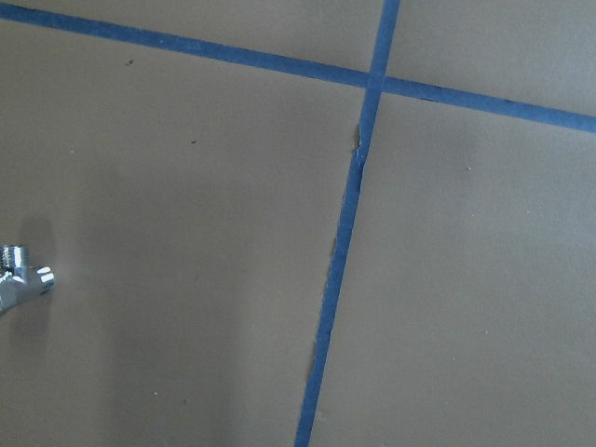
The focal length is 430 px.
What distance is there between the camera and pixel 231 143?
28.5 cm

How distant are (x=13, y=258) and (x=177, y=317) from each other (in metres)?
0.10

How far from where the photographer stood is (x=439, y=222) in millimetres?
291

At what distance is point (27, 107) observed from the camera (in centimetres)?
28.2

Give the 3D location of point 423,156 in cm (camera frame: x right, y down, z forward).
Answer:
(8.3, -4.4, 28.7)

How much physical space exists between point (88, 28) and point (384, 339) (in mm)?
285

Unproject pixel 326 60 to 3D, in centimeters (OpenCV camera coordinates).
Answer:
(1.8, -10.5, 28.1)

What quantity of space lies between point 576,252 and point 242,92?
251mm

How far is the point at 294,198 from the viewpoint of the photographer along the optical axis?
0.947 feet

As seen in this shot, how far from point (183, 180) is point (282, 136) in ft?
0.24

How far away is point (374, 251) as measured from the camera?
0.29 meters

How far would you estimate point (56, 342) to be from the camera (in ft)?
0.97

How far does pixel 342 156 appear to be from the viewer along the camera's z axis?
28.7cm

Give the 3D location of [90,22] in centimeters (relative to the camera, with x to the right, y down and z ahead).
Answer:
(-13.5, -12.9, 27.8)

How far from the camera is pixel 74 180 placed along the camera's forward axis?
28.6 centimetres

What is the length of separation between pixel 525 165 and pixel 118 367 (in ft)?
1.01

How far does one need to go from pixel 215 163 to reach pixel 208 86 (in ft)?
0.17

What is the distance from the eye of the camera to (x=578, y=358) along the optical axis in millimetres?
301
